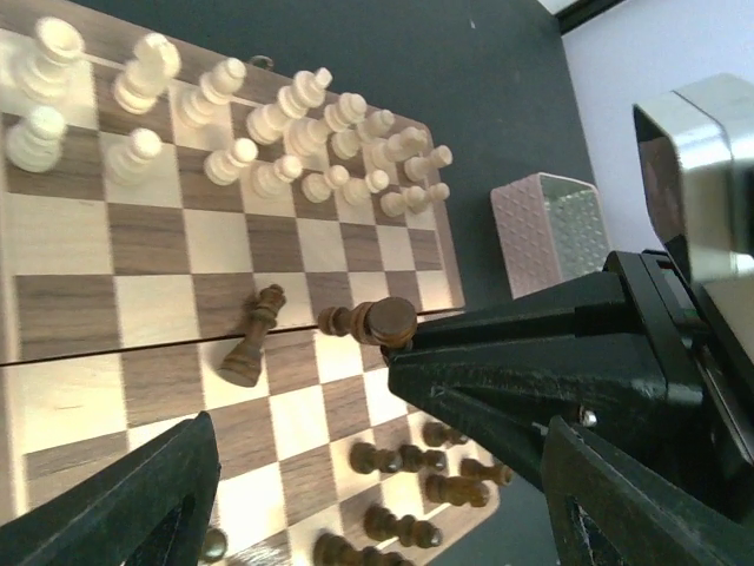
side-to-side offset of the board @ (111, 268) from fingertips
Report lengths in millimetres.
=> Looks like 105 millimetres to the left.
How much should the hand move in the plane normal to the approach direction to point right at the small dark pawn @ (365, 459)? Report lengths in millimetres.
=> You'd move 9 millimetres to the left and 110 millimetres down.
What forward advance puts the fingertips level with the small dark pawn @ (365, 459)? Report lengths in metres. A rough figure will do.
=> Estimated 0.10 metres.
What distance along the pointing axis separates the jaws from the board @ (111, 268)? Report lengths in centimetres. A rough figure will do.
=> Around 9 centimetres to go.
